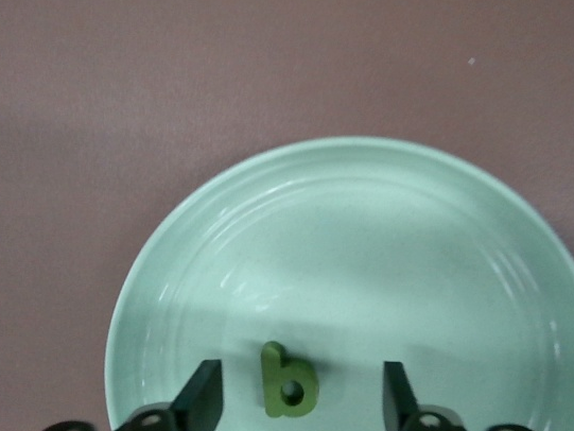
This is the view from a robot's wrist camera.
(1) fingertips—the glossy green plate @ (360, 253) distance?
Solution: 6.4 cm
(2) Can you tell me how I should move the hand, sideways, vertically and forward or back, to get to the small green letter @ (289, 378)?
Solution: left by 0.6 cm, then up by 0.1 cm, then forward by 1.3 cm
